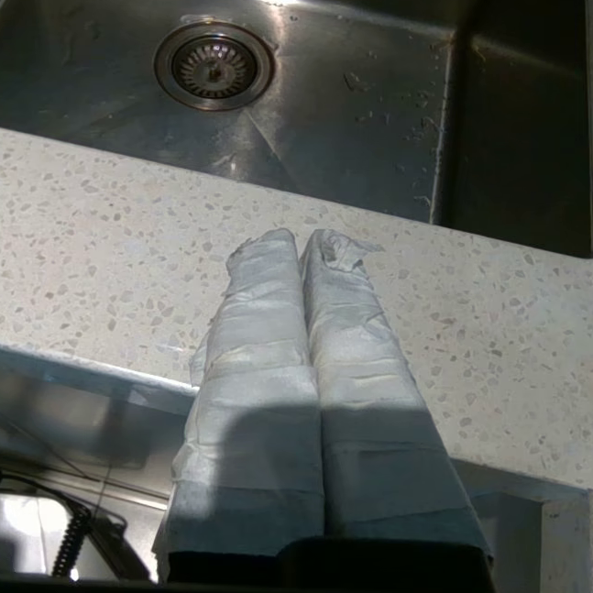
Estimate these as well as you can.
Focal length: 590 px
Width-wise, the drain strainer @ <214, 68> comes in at 122 millimetres.
